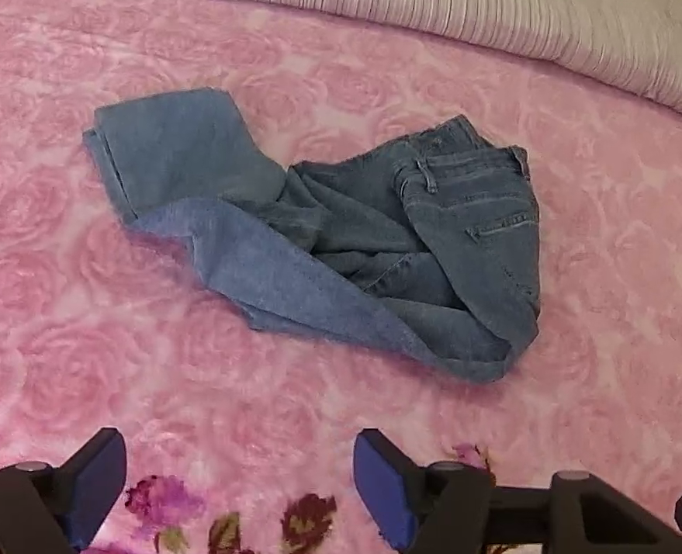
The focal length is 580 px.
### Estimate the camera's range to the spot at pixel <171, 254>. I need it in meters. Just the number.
0.59

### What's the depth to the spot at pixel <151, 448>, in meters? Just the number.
0.45

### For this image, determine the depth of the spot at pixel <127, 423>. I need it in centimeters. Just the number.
46

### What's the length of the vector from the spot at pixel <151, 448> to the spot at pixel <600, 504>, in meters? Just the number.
0.43

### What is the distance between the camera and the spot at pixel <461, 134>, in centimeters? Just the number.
79

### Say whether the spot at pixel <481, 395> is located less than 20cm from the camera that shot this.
No.

